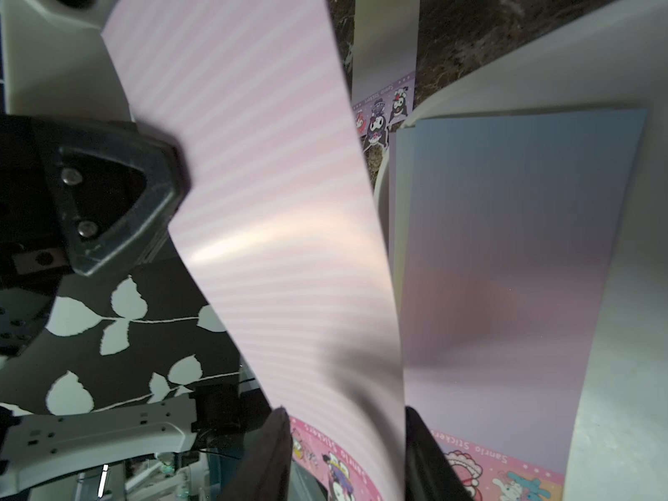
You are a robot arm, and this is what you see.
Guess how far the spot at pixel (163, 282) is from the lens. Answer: 67.6 centimetres
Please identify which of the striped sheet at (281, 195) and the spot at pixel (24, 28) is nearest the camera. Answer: The striped sheet at (281, 195)
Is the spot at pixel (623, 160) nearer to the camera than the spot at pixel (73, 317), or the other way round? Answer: The spot at pixel (623, 160)
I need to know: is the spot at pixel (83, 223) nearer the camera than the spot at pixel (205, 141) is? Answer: No
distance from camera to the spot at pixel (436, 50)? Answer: 22.1 centimetres
